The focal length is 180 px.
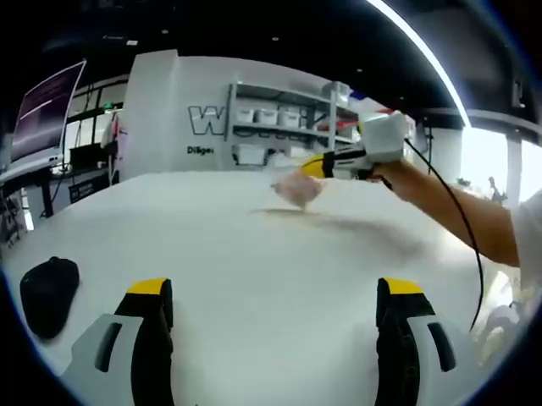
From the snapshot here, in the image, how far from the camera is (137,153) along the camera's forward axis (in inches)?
75.37

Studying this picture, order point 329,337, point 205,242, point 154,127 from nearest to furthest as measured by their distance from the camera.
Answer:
point 329,337
point 205,242
point 154,127

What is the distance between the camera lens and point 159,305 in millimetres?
65

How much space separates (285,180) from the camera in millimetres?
349

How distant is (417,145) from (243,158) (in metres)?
4.61

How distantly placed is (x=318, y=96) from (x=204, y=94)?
82.51 inches

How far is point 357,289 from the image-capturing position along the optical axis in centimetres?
14.4

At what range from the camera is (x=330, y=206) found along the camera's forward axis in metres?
0.42

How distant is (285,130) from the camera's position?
9.021 ft

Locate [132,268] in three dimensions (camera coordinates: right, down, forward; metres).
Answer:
(-0.146, 0.066, 0.136)

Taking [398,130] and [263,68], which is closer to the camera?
[398,130]

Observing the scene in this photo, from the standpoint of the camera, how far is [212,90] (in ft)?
7.50

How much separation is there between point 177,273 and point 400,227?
15.33 inches

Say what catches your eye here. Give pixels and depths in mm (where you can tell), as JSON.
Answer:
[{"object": "white table", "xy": [254, 262], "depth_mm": 185}, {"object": "black mouse", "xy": [48, 292]}, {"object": "clear resealable bag", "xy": [298, 189]}]

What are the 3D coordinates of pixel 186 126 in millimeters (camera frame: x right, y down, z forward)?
(-1293, -1161, 2285)

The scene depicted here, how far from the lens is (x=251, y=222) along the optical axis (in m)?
0.29

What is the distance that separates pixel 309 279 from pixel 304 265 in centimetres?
2.6

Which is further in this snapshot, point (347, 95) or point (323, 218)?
point (347, 95)
